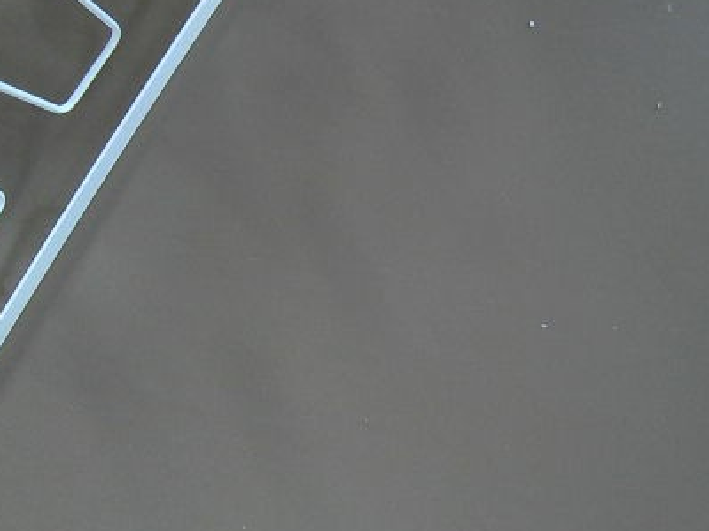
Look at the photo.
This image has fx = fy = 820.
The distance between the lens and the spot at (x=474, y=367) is 355 mm.
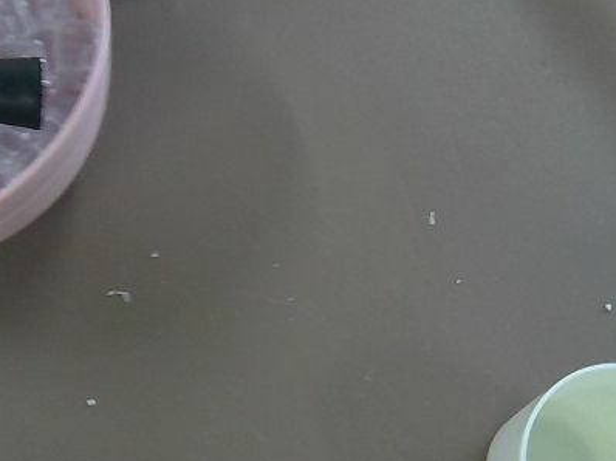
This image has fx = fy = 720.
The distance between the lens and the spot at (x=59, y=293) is 363 mm.
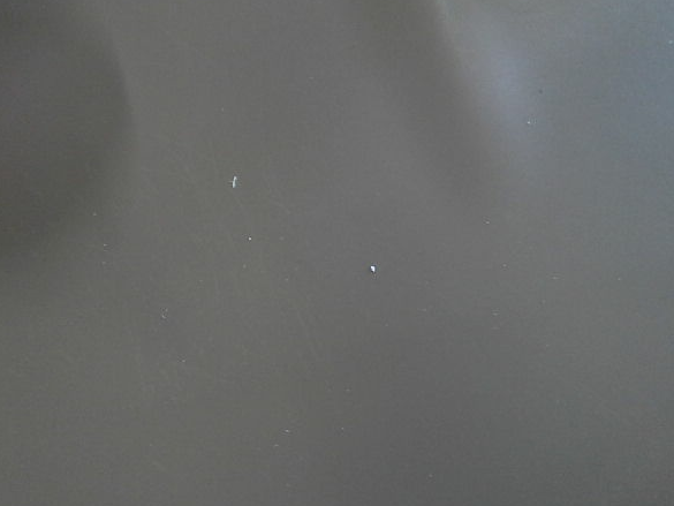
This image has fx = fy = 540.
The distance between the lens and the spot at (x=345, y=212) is 315 mm.
